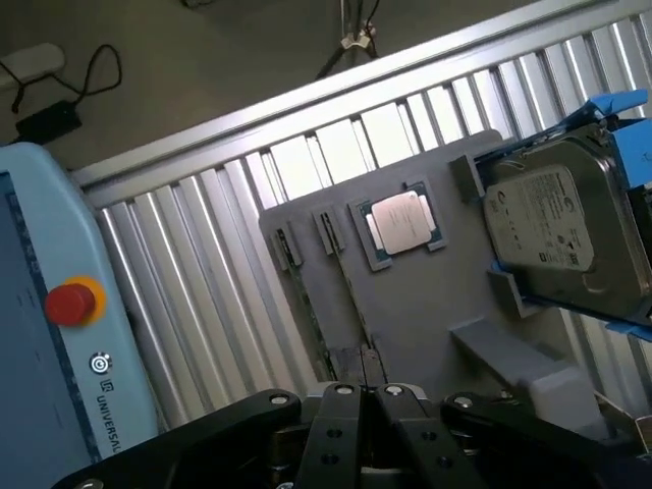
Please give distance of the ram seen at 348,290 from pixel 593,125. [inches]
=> 7.9 in
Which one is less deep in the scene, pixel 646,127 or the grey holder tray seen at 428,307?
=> pixel 646,127
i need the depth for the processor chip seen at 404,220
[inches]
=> 12.2 in
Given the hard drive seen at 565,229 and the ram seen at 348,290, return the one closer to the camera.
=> the hard drive
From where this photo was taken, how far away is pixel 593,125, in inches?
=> 7.1 in
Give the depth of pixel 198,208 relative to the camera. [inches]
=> 13.1 in
